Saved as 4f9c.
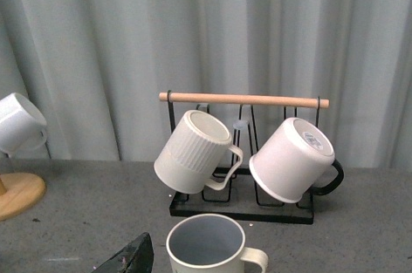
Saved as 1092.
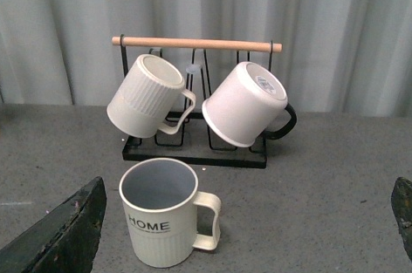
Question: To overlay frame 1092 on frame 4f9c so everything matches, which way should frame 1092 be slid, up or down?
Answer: Down

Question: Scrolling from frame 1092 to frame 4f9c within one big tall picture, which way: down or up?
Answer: Up

